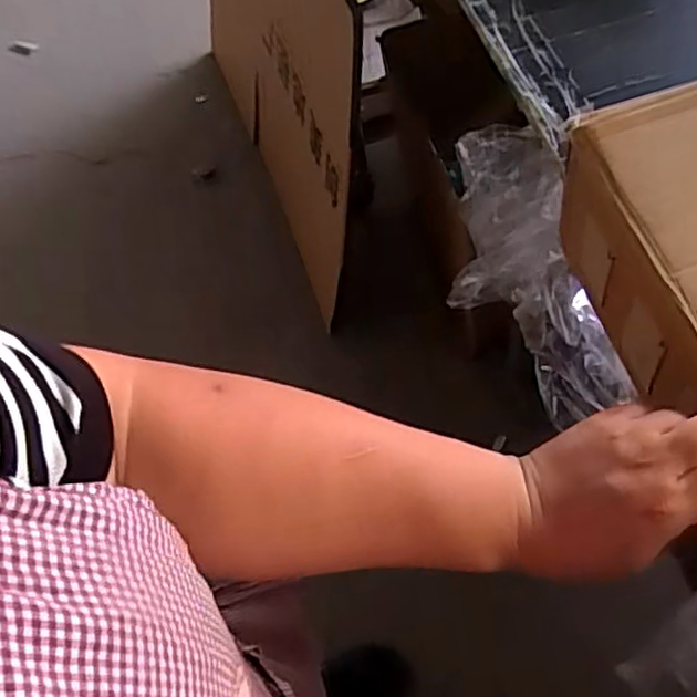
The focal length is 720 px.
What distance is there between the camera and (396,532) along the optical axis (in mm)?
360

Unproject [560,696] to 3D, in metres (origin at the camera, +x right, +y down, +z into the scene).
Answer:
(0.315, 0.518, 1.013)

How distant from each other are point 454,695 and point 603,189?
92.1 centimetres

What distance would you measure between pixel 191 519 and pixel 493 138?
616 millimetres

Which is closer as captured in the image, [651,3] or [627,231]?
[627,231]

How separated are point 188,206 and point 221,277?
22.2 cm

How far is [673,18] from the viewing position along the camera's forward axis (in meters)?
0.670

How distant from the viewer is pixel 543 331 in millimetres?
1032

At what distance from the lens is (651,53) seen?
675 millimetres

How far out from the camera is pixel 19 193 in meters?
1.959

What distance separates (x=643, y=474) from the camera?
0.338 m

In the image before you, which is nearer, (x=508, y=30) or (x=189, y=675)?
(x=189, y=675)

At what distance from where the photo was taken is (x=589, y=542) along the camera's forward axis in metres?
0.345

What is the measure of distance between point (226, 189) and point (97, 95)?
47.9 centimetres

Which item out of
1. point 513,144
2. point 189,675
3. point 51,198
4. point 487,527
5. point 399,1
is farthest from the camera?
point 51,198

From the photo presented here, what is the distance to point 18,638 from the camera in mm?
204

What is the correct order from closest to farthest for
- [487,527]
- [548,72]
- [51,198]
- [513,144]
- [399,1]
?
[487,527], [548,72], [513,144], [399,1], [51,198]

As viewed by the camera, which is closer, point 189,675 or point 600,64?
point 189,675

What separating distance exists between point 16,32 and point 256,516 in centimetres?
236.7

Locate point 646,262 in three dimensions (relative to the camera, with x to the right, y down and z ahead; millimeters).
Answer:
(178, -51, 407)

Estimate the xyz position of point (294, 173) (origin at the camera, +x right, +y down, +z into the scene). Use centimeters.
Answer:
(-12.2, -43.7, 186.1)

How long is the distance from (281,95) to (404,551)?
149.4cm

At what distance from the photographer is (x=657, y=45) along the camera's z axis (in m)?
0.674
